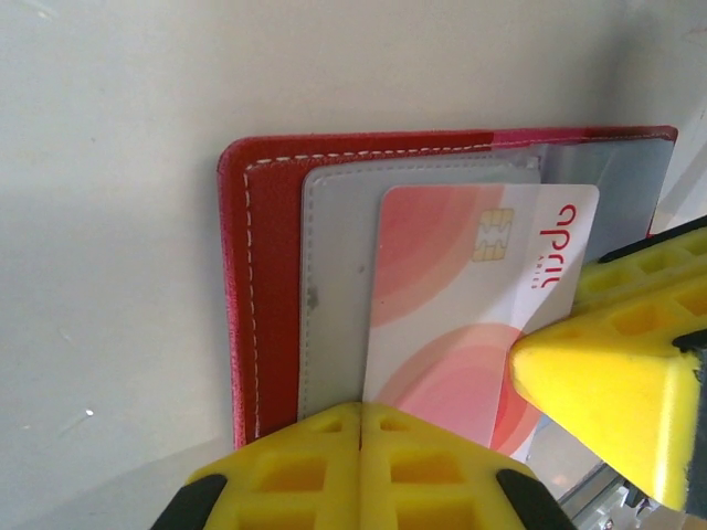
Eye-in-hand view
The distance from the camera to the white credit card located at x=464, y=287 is 9.1 cm.
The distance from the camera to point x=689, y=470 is 8.3 cm.
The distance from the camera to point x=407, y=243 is 8.0 cm.
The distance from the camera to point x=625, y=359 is 8.3 cm.
